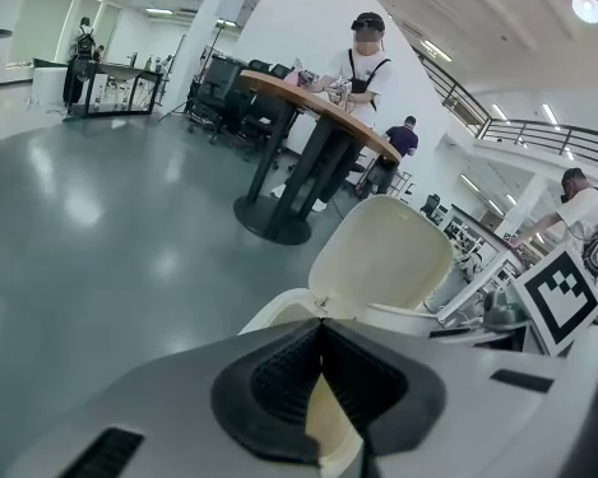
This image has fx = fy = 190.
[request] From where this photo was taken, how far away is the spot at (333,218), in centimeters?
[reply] 180.9
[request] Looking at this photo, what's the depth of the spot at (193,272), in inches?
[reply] 29.0
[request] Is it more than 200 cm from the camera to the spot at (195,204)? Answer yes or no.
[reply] no
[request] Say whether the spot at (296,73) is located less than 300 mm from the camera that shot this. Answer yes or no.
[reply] no
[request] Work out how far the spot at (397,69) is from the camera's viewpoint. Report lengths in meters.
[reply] 2.094
